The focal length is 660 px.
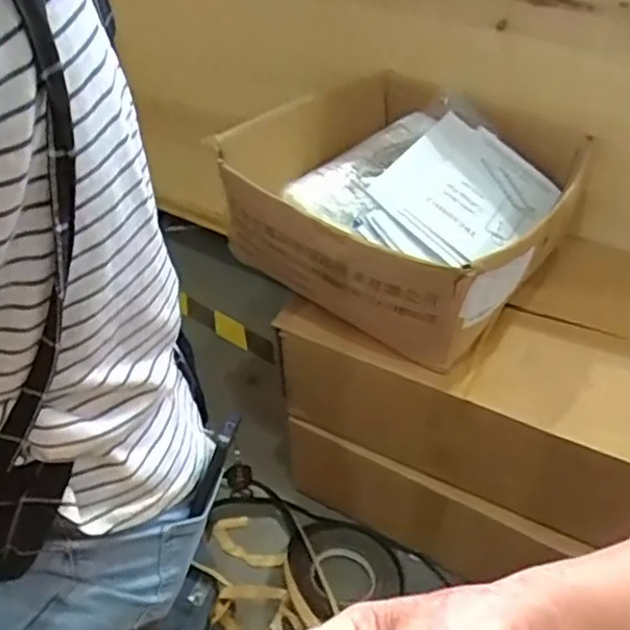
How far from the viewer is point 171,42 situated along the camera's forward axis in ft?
4.282

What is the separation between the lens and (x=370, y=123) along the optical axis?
38.97 inches

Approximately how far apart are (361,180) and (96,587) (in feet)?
1.792

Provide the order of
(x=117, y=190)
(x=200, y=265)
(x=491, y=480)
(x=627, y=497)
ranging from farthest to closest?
(x=200, y=265)
(x=491, y=480)
(x=627, y=497)
(x=117, y=190)

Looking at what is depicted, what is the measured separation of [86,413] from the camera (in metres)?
0.415

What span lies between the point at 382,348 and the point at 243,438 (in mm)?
493

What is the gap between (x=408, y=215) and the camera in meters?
0.747

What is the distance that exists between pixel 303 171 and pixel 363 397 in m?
0.308

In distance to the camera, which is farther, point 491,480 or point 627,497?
point 491,480

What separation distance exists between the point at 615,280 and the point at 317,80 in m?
0.666

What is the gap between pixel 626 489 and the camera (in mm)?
675

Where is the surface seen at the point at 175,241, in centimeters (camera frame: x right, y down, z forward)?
(-33.5, -17.7, 157.8)

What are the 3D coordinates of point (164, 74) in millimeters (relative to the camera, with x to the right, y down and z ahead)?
(-317, -505, 1379)

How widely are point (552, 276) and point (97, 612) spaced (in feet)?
2.160

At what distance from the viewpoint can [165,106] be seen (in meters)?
1.448

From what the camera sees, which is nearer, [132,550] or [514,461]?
[132,550]

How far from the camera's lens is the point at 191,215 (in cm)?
146.7

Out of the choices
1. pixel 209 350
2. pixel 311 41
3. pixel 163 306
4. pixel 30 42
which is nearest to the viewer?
pixel 30 42

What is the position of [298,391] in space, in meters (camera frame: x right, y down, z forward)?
(-0.021, 0.102, 0.872)

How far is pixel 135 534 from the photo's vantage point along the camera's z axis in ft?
1.589

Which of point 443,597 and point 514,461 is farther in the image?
point 514,461

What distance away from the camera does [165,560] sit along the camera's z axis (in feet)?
1.686

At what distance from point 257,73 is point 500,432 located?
0.882 metres
